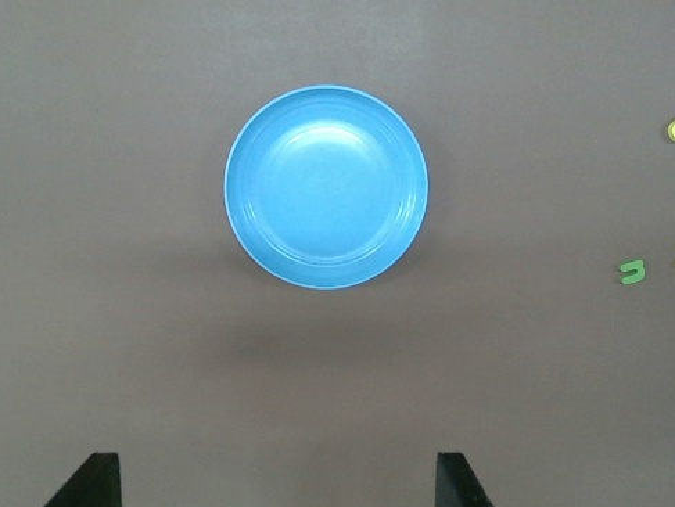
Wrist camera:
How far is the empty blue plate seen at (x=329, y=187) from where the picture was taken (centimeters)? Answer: The distance from the camera to the empty blue plate seen at (x=329, y=187) is 53.6 cm.
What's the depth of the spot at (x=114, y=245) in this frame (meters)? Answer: The spot at (x=114, y=245) has a depth from the camera of 0.545 m.
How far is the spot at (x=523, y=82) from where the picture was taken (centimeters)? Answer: The spot at (x=523, y=82) is at a depth of 52.8 cm.
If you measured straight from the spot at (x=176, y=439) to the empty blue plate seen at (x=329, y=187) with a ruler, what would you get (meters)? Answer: The distance of the spot at (x=176, y=439) from the empty blue plate seen at (x=329, y=187) is about 0.332 m.
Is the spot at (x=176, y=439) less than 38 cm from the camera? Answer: nope
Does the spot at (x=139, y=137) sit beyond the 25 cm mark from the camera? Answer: yep
